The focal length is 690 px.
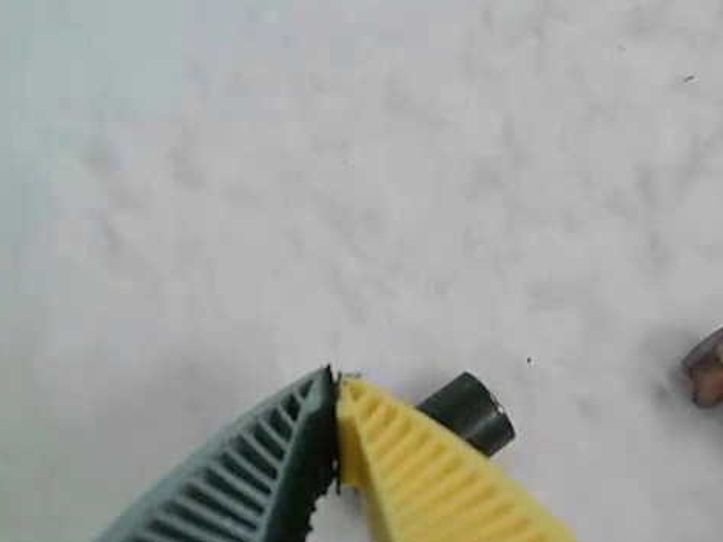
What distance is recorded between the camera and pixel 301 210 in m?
0.181

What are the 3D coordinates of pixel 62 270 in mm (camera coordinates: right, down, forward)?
(-77, 0, 181)

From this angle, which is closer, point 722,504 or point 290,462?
point 290,462

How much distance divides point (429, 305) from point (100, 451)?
0.277ft

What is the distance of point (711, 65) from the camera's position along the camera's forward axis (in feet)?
0.597

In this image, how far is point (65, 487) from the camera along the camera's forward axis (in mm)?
163

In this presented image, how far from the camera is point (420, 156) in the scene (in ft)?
0.598

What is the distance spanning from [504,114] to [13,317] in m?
0.137

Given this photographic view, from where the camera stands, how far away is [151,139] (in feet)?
0.636

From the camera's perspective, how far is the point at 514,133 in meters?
0.181

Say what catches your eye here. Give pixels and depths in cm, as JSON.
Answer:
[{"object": "short black sleeve", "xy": [467, 413], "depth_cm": 15.0}]

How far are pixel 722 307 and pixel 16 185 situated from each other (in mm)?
183

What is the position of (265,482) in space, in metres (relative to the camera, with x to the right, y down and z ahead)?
(-0.014, 0.030, 0.099)

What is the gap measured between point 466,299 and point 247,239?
0.191ft

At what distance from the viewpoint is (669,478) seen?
14.9 centimetres

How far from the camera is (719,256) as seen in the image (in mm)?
164

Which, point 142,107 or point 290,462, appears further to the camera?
point 142,107
